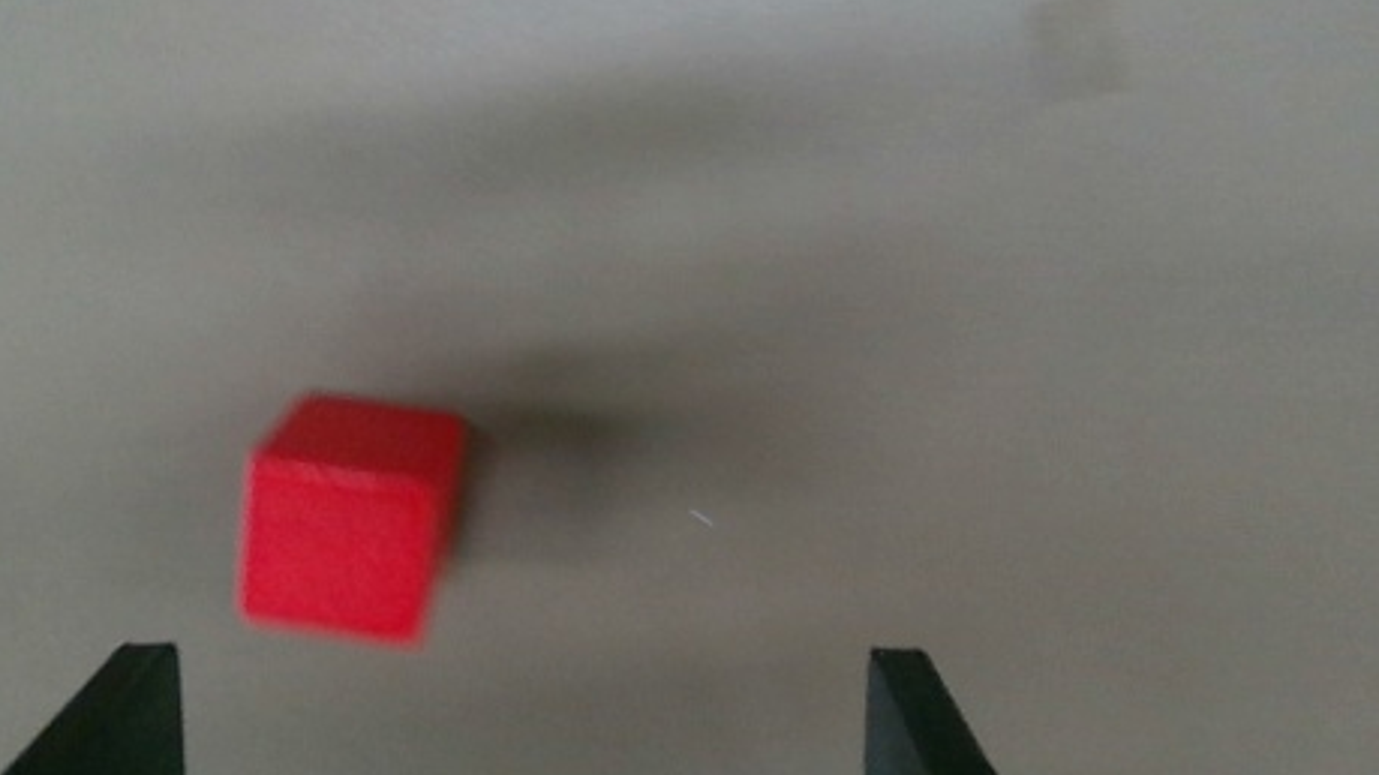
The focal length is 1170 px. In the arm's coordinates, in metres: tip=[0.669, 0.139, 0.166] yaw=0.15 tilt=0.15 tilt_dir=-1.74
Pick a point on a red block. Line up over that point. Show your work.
Red block: pixel (356, 479)
Where the gripper would land: (596, 299)
Gap right in the picture ≈ -0.062 m
Gap up in the picture ≈ -0.036 m
Picture right, in the arm's axes = (cos(yaw), sin(yaw)) = (cos(0.15), sin(0.15)) = (0.989, 0.149)
Picture up, in the arm's axes = (-sin(yaw), cos(yaw)) = (-0.149, 0.989)
Move = gap right × picture right + gap up × picture up = -0.062 × (0.989, 0.149) + (-0.036) × (-0.149, 0.989) = (-0.056, -0.045) m
Goal = tip + move = (0.669, 0.139) + (-0.056, -0.045) = (0.613, 0.094) m
Length of the move = √((-0.056)² + (-0.045)²) = 0.072 m
Lined up before moving (within 0.02 m)? 0.072 ≥ 0.02, so no
